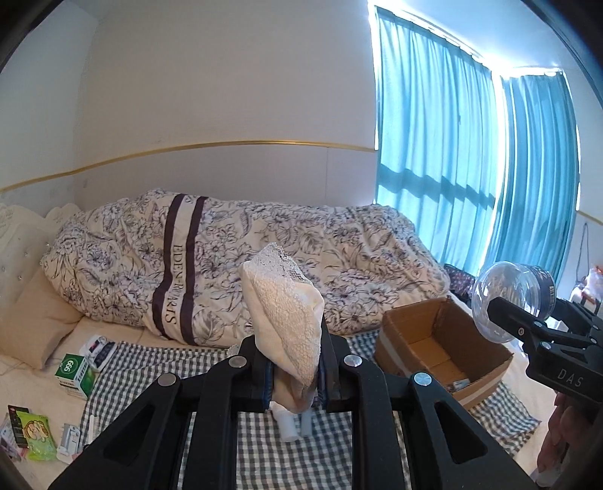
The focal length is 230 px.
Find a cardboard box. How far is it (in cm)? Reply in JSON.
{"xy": [430, 336], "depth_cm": 58.1}
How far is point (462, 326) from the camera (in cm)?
46.8
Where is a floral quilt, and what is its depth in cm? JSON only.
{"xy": [158, 259], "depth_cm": 75.6}
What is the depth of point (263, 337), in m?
0.085
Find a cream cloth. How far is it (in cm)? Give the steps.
Location: (285, 307)
Opposite edges: (255, 335), (321, 318)
Size in pixels = √((321 − 255)² + (335 − 318)²) = 68 px
Real size ≈ 2.7 cm
Depth = focal length × real size ÷ size in pixels = 230 × 2.7 ÷ 68 = 9.1 cm
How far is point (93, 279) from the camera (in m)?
0.555
